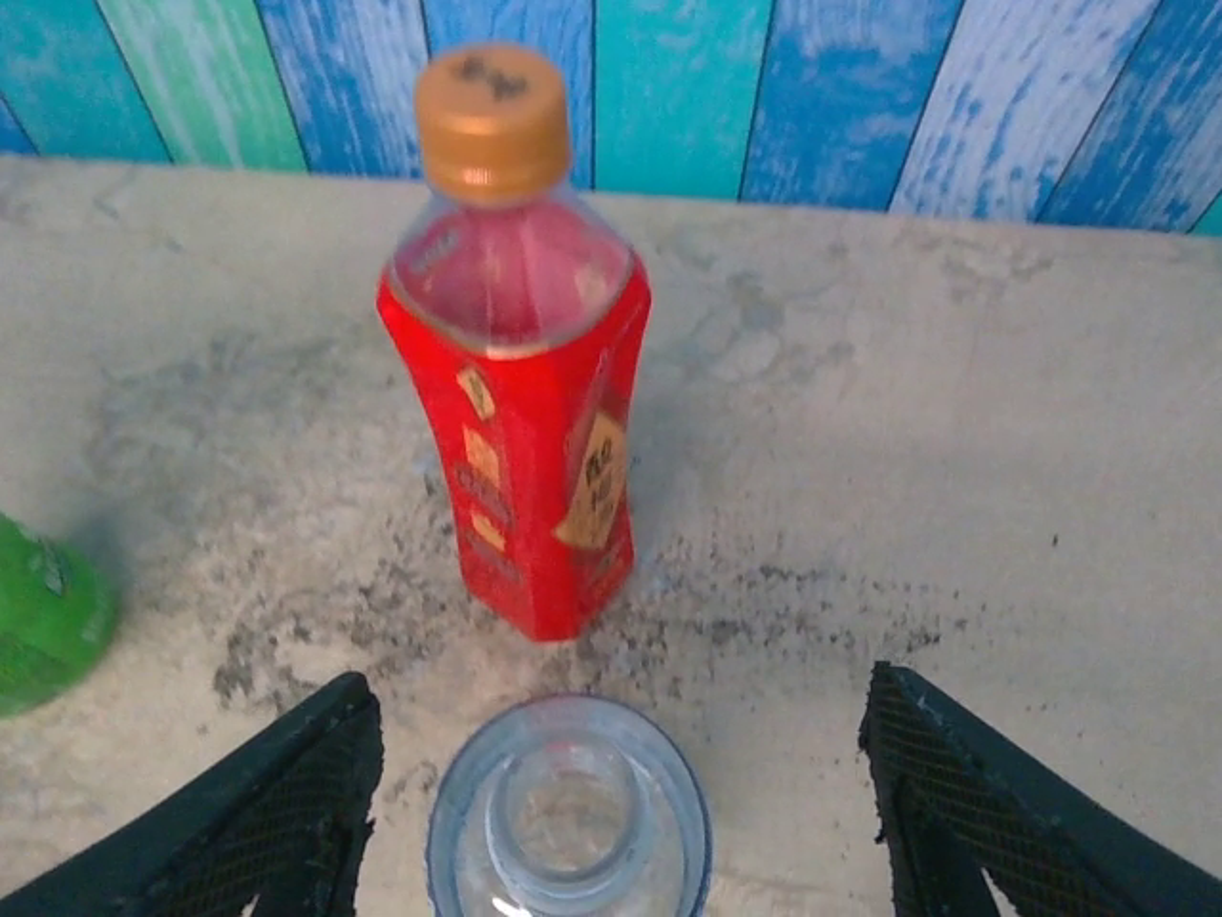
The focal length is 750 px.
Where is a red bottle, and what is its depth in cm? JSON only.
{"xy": [510, 297], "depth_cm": 16.5}
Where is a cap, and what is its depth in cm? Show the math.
Pixel: (489, 100)
Opposite edges: (483, 44), (501, 201)
Size in pixels = √((501 - 483)² + (201 - 44)²) = 158 px
True size ≈ 3.2 cm
Distance = focal length × true size / size in pixels = 750 × 3.2 / 158 = 15.2 cm
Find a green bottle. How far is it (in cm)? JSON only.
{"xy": [58, 606], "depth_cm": 27.3}
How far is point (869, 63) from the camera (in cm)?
40.8
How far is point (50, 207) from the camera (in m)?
0.456
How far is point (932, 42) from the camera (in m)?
0.396
